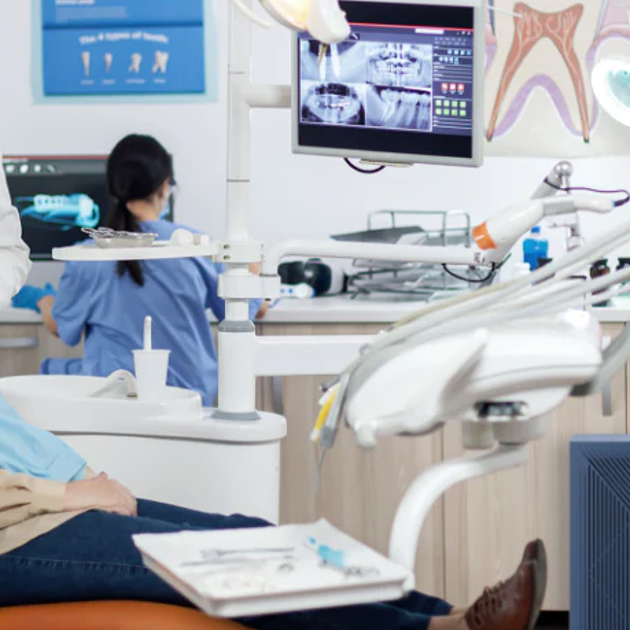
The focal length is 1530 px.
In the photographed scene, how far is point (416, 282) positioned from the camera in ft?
12.4

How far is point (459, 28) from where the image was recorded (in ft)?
8.37

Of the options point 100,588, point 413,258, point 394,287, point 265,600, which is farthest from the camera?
point 394,287

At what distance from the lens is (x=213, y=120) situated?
13.6ft

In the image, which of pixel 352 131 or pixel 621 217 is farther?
pixel 621 217

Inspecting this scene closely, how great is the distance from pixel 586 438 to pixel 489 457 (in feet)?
5.19

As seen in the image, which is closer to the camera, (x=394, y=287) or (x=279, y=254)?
(x=279, y=254)

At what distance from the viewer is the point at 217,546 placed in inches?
69.2

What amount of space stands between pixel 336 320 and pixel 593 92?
91 cm

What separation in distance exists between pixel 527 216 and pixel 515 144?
6.61 feet

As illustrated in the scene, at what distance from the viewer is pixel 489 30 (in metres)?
3.98

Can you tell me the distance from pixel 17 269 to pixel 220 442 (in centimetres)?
68

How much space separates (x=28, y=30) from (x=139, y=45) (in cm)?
32

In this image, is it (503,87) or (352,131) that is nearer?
(352,131)

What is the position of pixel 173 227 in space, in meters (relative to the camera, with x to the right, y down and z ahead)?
(-0.31, -0.19, 3.31)

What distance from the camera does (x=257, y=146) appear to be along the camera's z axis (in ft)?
13.5

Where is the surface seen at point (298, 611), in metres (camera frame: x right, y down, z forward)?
(-0.02, 0.35, 1.84)

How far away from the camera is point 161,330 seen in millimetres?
3357

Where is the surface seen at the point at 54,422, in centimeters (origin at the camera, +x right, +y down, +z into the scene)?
(-44, 18, 257)

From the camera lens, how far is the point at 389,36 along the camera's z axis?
2.55 metres

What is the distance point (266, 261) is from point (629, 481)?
1.13 meters

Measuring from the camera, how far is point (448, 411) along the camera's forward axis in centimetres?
167

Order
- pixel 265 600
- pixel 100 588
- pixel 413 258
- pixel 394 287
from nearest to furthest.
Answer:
pixel 265 600
pixel 100 588
pixel 413 258
pixel 394 287
